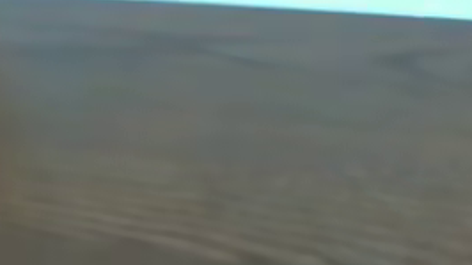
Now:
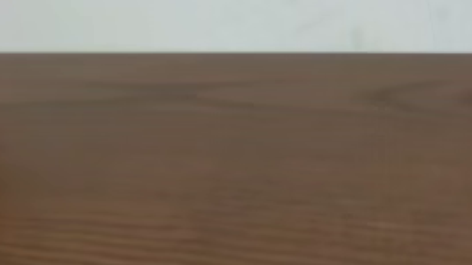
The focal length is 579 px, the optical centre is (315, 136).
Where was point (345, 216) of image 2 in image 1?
[352, 186]
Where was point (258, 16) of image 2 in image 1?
out of view
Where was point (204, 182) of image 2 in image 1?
[211, 143]
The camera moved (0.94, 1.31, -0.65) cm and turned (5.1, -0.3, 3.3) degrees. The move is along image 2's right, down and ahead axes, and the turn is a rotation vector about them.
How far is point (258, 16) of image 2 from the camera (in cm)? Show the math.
In image 1: out of view, so can't triangulate
Estimated depth ≈ 60.8 cm
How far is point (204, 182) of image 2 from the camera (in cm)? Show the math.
In image 1: (211, 143)
Lens distortion: small
Corrected for the turn = (211, 143) rotated by (-5.1, 0.3, -3.3) degrees = (216, 201)
Parallax in y = 201 - 182 = 19 px
Pixels from centre = 201 - 136 = 65 px
Depth = (focal length * move down - pixels from centre * move ahead) / parallax = (579 * 1.31 - 65 * (-0.65)) / 19 = (758.49 - (-42.25)) / 19 = 800.74 / 19 = 42.1 cm
